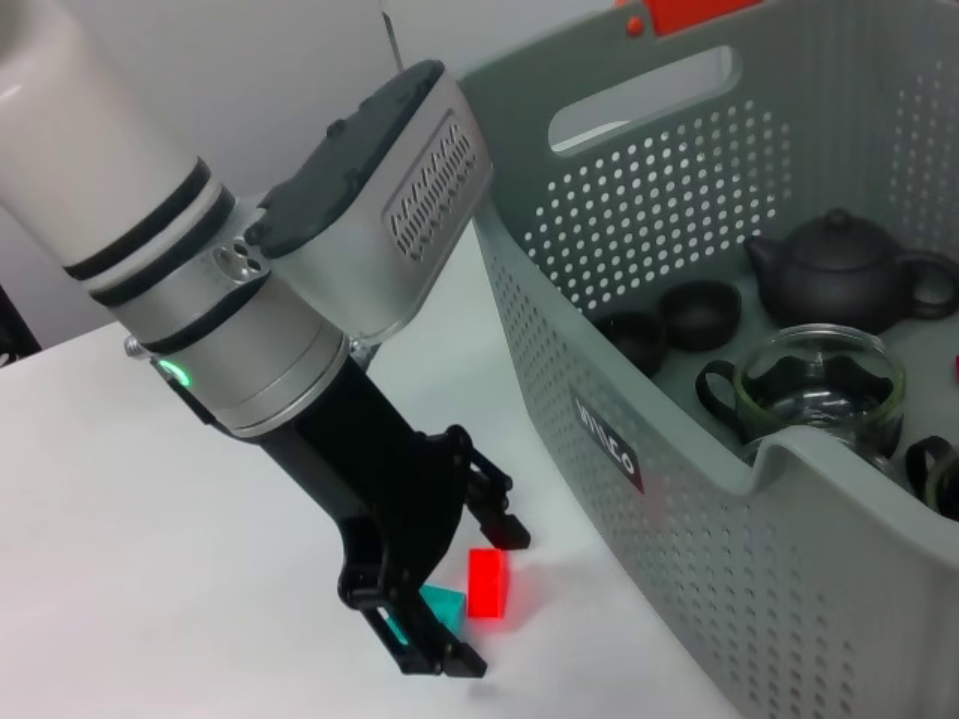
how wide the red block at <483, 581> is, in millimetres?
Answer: 18 mm
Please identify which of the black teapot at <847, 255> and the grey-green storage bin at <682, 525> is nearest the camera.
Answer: the grey-green storage bin
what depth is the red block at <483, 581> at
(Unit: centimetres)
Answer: 41.2 cm
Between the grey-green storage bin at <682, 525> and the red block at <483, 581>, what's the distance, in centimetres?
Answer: 13.1 cm
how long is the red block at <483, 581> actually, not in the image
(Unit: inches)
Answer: 1.2 in
